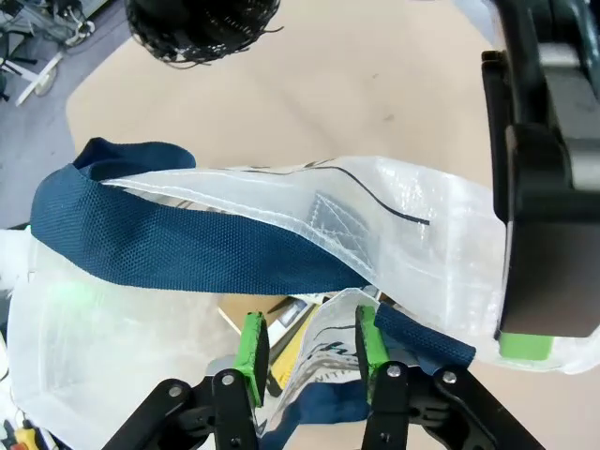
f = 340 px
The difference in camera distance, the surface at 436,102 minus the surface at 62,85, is -120 centimetres.
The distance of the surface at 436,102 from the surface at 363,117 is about 10 centimetres.
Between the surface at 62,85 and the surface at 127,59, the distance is 172 centimetres.
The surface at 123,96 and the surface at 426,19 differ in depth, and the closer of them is the surface at 426,19.
